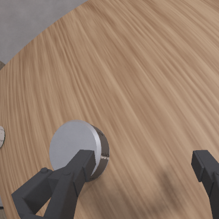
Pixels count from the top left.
estimated depth of the can at (x=77, y=140) ... 0.218 m
distance camera to the point at (x=81, y=39) ... 0.335 m
dist the point at (x=151, y=108) to the point at (x=81, y=39) ... 0.214 m
